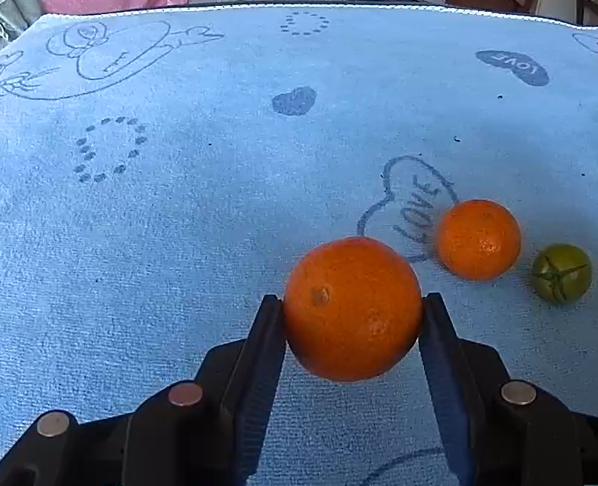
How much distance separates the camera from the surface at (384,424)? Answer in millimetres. 161
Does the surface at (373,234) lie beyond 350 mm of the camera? no
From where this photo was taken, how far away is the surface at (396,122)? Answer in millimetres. 294
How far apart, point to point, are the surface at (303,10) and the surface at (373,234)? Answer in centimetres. 34.8
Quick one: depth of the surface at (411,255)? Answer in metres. 0.217
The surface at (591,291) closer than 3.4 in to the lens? no
